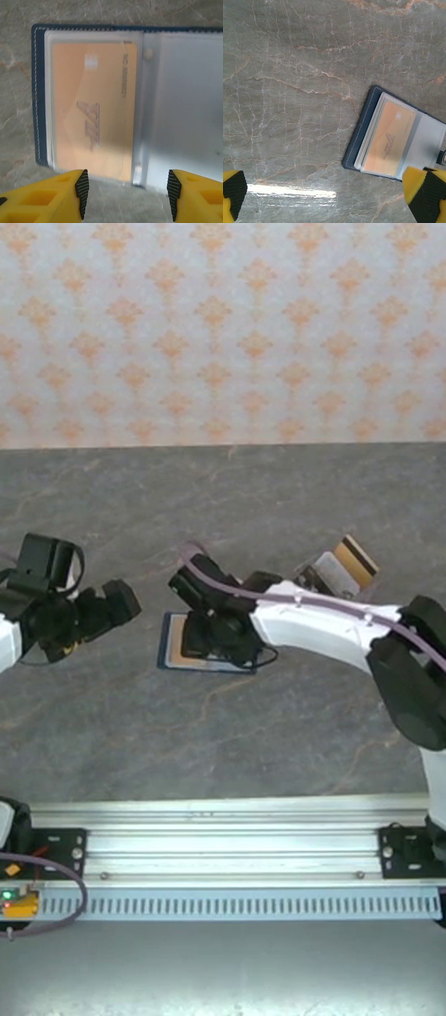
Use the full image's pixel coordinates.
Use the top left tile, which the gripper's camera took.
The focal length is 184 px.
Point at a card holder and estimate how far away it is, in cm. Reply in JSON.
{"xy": [200, 105], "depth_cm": 9.9}
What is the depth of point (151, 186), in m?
0.115
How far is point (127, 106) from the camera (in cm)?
10.9
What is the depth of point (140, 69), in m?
0.104
